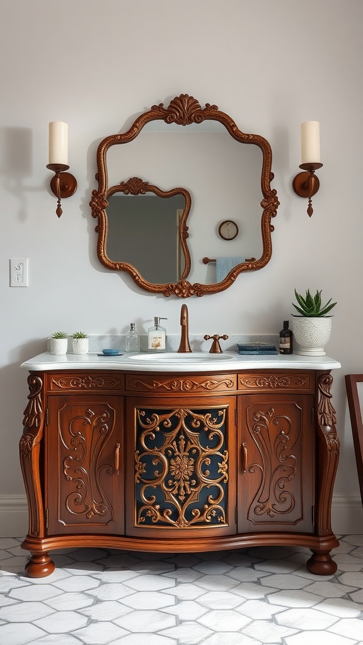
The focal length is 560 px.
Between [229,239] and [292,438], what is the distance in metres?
0.92

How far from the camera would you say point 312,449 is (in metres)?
2.15

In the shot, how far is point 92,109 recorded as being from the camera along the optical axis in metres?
2.55

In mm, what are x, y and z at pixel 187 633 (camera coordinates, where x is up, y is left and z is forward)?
(-954, -18, 1729)

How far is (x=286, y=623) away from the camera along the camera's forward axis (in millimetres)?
1788

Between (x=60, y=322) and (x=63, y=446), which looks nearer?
(x=63, y=446)

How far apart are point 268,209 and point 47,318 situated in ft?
3.65

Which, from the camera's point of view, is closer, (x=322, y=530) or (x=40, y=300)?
(x=322, y=530)

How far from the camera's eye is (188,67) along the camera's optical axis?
8.36 feet

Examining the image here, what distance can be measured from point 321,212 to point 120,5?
1305 mm

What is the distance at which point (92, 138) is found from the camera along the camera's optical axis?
255cm

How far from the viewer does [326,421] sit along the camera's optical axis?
6.98ft

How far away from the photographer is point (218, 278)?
2541 mm

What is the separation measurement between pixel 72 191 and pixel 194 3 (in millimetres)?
1021

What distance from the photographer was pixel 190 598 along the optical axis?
6.39 ft

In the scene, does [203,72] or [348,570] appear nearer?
[348,570]

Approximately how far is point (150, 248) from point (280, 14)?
1219mm

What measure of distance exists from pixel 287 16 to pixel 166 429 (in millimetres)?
1920

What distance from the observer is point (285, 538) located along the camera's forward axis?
214cm

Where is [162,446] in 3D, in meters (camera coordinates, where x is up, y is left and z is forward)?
(-0.46, 0.07, 2.08)

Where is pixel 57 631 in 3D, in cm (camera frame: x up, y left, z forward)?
(-95, 38, 174)
